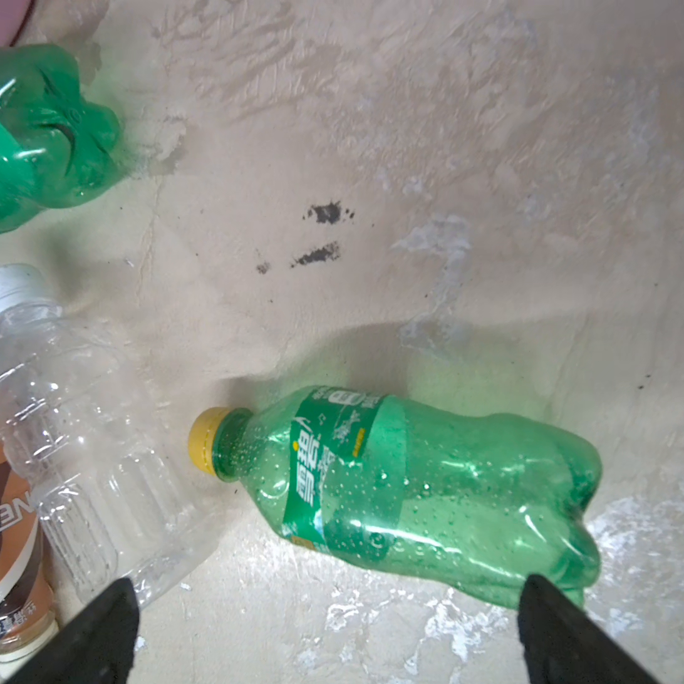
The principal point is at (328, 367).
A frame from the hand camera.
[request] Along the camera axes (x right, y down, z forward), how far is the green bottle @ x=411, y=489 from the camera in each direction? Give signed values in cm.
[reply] (2.7, 3.5, 13.4)
